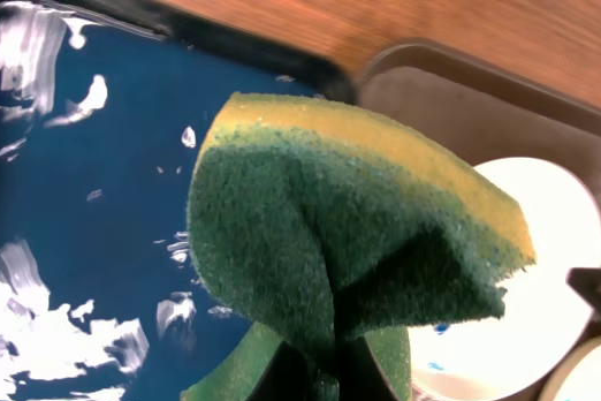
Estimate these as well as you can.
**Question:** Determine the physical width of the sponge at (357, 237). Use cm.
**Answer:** 6.7 cm

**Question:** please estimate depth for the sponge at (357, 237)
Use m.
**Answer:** 0.078 m

